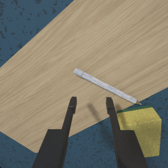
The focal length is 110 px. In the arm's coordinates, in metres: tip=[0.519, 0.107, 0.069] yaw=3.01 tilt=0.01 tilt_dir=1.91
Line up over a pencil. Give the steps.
Pencil: pixel (105, 86)
Where the gripper would land: (91, 87)
Gap right in the image: about 0.025 m
Gap up in the image: about 0.008 m
Image right, in the arm's axes = (cos(yaw), sin(yaw)) = (cos(3.01), sin(3.01)) = (-0.991, 0.131)
Image up, in the arm's axes = (-sin(yaw), cos(yaw)) = (-0.131, -0.991)
Move = gap right * image right + gap up * image up = 0.025 * (-0.991, 0.131) + 0.008 * (-0.131, -0.991) = (-0.026, -0.005) m
New position = tip + move = (0.519, 0.107) + (-0.026, -0.005) = (0.493, 0.102) m
Length of the move = sqrt((-0.026)^2 + (-0.005)^2) = 0.026 m
Lined up already (within 0.02 m)? 0.026 >= 0.02, so no
